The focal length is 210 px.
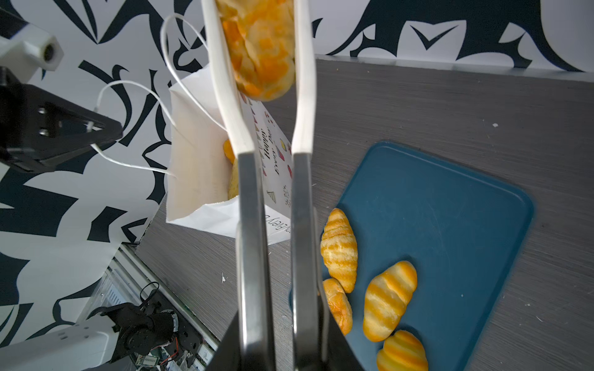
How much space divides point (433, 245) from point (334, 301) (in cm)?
19.3

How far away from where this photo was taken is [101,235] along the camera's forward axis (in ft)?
1.992

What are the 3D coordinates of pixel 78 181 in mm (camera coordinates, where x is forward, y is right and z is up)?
(524, -517, 16)

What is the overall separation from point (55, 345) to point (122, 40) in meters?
0.595

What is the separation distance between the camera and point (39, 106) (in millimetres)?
206

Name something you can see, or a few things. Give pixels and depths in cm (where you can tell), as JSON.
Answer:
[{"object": "teal tray", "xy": [434, 209], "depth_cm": 37.3}, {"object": "orange pastry", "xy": [260, 48]}]

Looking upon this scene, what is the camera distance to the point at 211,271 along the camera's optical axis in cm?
51.1

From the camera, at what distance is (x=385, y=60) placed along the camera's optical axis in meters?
0.522

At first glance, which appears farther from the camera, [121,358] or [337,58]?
[337,58]

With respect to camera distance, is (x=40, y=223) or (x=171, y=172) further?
(x=40, y=223)

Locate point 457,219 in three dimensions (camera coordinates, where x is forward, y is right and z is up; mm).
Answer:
(357, 299, -51)

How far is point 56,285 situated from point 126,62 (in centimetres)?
58.6

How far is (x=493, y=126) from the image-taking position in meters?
0.385

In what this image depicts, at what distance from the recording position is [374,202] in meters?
0.413

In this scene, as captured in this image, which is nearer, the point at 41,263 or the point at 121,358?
the point at 121,358

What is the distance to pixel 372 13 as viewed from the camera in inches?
18.07

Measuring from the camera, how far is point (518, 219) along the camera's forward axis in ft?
1.081

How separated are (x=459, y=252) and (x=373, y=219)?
137 millimetres
